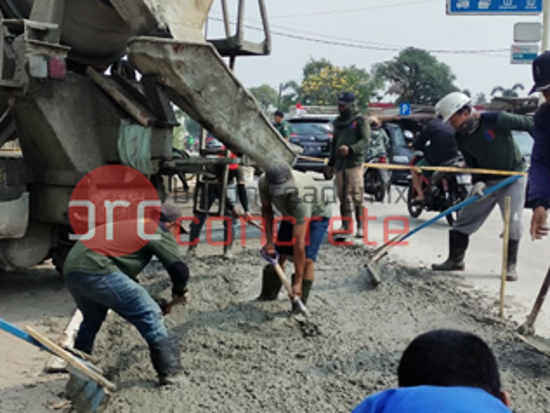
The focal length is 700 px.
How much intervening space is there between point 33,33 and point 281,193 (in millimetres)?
1987

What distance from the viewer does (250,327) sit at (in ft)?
14.8

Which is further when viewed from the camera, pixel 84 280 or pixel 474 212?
pixel 474 212

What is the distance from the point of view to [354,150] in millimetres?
8022

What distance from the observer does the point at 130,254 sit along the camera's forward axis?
3.59m

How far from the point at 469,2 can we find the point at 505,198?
10128 mm

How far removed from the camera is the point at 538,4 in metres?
14.4

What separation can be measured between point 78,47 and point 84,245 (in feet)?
7.56

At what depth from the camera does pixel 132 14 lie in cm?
466

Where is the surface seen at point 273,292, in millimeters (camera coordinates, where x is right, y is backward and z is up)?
(-15, -5108, -630)

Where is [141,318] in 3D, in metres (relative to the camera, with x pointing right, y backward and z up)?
(-0.67, -3.47, -0.56)

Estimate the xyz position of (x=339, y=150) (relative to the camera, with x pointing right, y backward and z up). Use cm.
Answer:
(74, -810, 65)

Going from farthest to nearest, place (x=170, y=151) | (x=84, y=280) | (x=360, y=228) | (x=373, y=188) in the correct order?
1. (x=373, y=188)
2. (x=360, y=228)
3. (x=170, y=151)
4. (x=84, y=280)

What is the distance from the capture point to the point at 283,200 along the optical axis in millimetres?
4771

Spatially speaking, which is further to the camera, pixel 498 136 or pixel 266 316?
pixel 498 136

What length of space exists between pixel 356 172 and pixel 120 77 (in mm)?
3338

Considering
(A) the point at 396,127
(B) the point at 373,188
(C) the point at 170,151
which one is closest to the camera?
(C) the point at 170,151

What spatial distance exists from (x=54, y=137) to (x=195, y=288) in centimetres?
158

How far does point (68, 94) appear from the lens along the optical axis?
5.05m

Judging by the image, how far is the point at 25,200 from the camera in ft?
17.1

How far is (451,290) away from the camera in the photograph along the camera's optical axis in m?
5.63

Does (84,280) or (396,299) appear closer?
(84,280)

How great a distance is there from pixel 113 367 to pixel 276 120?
850 centimetres
